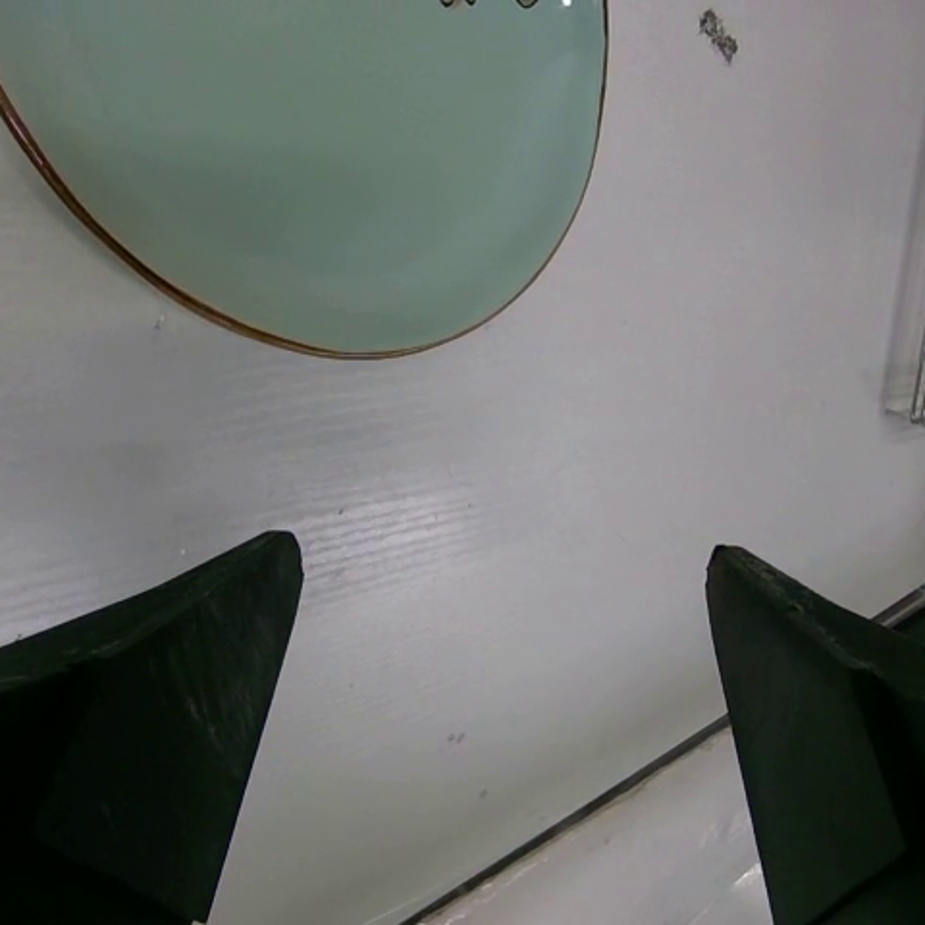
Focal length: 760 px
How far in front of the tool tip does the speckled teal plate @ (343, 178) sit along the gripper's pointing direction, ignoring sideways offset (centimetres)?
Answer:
Projected onto the approach axis, the distance from the fingertips to the speckled teal plate @ (343, 178) comes to 14.1 centimetres.
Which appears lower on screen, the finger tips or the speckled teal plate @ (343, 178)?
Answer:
The finger tips are lower in the photo.
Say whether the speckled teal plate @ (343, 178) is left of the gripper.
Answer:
Yep
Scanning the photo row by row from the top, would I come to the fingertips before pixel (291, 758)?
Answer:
Yep.
